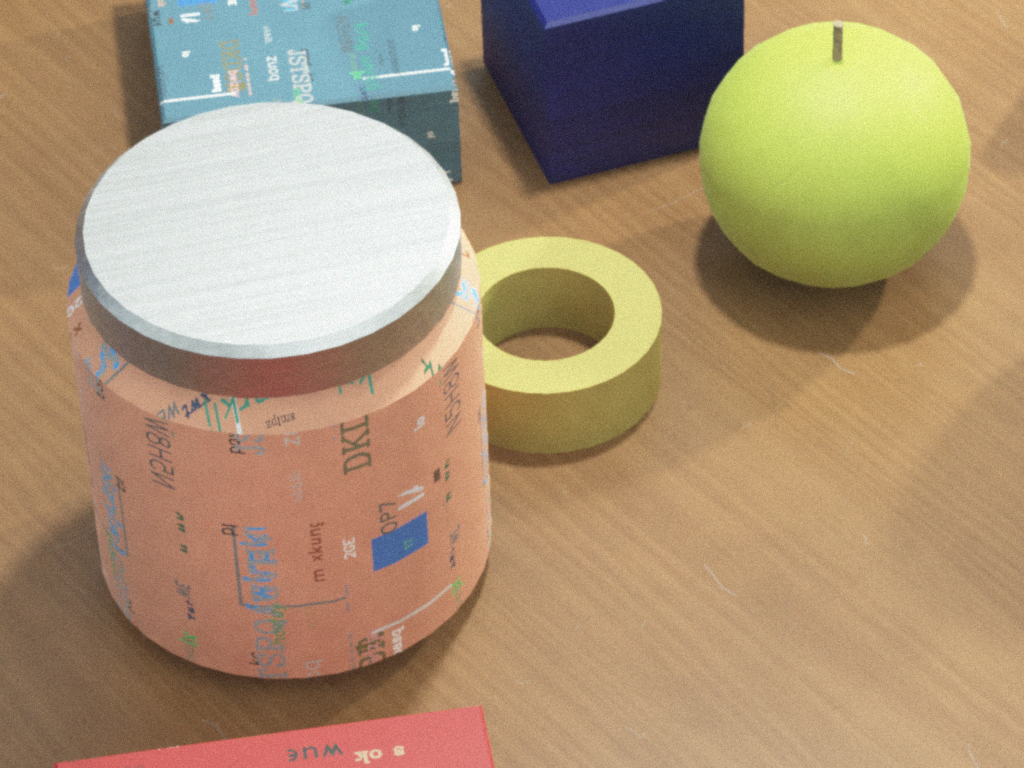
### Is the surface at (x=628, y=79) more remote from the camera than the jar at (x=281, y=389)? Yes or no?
Yes

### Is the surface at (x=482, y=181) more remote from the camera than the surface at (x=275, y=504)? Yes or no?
Yes

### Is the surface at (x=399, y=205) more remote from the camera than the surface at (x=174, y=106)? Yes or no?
No

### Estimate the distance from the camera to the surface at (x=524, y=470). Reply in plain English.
Close to 97.3cm.

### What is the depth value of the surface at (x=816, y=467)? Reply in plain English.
Roughly 97.1cm.

